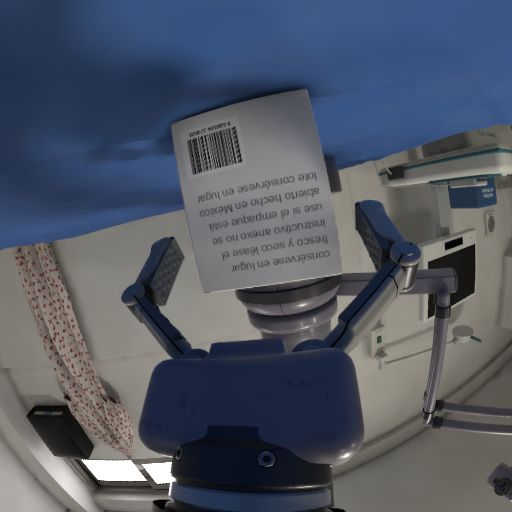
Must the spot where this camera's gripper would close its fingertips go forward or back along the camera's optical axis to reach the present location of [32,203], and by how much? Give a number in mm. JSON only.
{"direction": "forward", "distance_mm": 39}

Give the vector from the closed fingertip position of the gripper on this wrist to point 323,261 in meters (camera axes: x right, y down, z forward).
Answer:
(0.028, 0.016, -0.012)

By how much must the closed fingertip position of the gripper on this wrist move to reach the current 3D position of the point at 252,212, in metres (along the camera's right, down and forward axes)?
(-0.005, -0.007, -0.011)

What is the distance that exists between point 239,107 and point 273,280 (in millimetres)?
85

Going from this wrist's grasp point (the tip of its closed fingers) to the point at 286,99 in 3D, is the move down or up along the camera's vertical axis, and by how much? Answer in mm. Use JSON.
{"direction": "up", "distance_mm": 60}

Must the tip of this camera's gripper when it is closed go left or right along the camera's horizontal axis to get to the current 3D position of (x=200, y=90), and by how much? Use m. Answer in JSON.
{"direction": "left", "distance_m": 0.027}

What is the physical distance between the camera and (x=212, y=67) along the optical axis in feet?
0.254

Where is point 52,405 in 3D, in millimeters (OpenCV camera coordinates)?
(-1010, 742, 853)

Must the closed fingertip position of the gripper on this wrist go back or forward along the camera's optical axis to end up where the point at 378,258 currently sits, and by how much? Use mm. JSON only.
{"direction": "back", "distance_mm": 36}

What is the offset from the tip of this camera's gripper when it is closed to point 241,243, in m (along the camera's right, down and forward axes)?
(-0.010, 0.007, -0.007)

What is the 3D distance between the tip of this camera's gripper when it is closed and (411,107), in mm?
140

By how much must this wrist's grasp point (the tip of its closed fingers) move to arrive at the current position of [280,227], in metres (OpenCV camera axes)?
(0.008, 0.000, -0.012)

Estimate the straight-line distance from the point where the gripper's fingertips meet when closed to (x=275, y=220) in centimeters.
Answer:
1.3

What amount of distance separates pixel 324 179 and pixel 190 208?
0.065 metres

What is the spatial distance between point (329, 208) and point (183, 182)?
0.071 m

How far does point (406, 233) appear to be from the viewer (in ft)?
3.498

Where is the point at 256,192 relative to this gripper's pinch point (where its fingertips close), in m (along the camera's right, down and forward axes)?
(-0.003, -0.016, -0.013)

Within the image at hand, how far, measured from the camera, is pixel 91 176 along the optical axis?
0.164 metres

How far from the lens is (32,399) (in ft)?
2.714

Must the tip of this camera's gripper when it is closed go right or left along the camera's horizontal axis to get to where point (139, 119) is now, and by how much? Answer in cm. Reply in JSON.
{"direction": "left", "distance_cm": 5.9}
